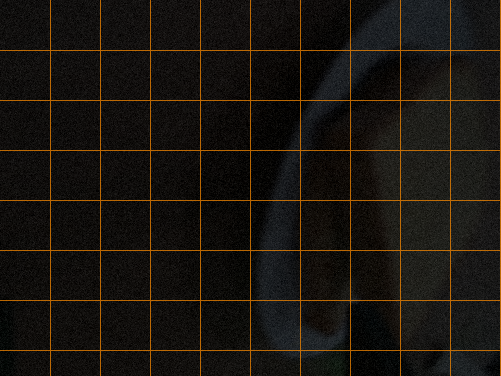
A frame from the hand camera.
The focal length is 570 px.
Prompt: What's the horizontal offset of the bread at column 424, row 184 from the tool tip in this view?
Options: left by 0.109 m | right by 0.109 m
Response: right by 0.109 m

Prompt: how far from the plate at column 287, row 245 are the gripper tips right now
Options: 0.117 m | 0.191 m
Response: 0.117 m

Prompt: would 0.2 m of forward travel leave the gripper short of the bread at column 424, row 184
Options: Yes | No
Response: No

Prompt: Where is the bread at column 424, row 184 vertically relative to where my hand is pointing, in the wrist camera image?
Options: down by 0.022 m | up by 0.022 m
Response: up by 0.022 m

